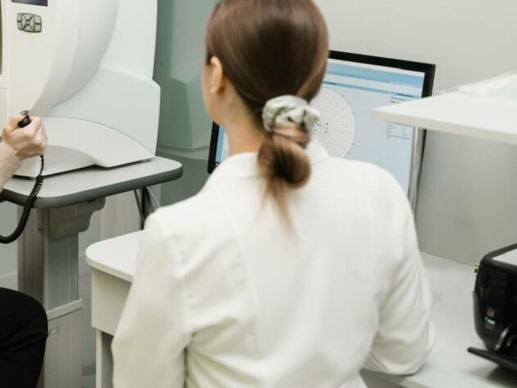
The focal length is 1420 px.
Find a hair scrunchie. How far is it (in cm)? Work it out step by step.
Position in the image: (288, 113)
Opposite edges: (262, 112), (318, 115)
Span in pixels = sqrt((318 - 262)^2 + (115 - 112)^2) = 56 px
Real span ≈ 8.8 cm
Depth = focal length * real span / span in pixels = 1420 * 8.8 / 56 = 223.1 cm
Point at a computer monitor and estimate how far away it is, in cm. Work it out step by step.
Position in the image: (355, 114)
Opposite edges: (211, 136), (431, 92)
Span in pixels = sqrt((431 - 211)^2 + (136 - 92)^2) = 224 px
Real span ≈ 46.4 cm
Depth = focal length * real span / span in pixels = 1420 * 46.4 / 224 = 294.1 cm
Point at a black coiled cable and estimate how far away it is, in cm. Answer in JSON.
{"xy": [22, 216], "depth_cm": 310.6}
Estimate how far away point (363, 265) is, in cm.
226.5
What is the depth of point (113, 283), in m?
2.88
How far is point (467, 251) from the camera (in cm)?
299.0
